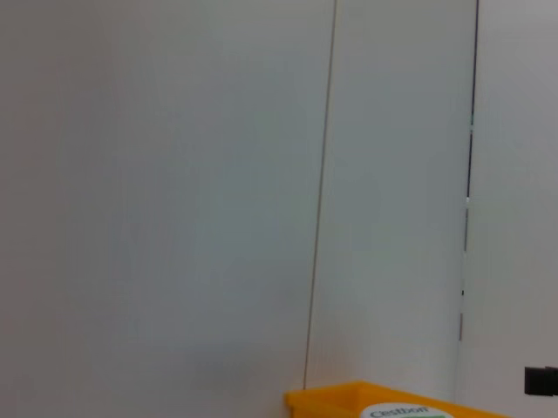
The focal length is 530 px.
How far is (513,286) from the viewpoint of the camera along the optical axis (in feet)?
2.724

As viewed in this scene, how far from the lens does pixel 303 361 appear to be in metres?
0.570

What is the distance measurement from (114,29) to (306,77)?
8.98 inches

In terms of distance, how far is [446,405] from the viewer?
1.848 feet

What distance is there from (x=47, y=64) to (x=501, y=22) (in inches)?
30.00

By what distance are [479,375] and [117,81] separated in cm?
72.7

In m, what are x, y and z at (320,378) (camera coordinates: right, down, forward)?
(0.052, 0.186, 0.592)

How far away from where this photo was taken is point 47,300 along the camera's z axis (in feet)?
1.195

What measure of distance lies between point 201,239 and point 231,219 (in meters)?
0.039

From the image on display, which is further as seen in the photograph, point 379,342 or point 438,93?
point 438,93

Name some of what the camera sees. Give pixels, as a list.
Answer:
- cap [397, 411]

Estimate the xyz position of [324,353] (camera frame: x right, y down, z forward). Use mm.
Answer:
(58, 161, 598)

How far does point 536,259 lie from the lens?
0.812 meters

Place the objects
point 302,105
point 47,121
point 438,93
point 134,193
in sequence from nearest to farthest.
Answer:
point 47,121
point 134,193
point 302,105
point 438,93

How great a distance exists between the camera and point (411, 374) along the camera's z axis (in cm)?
75.6

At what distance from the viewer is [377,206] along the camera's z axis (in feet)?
2.223

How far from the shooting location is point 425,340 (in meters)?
0.784

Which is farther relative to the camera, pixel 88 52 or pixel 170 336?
pixel 170 336
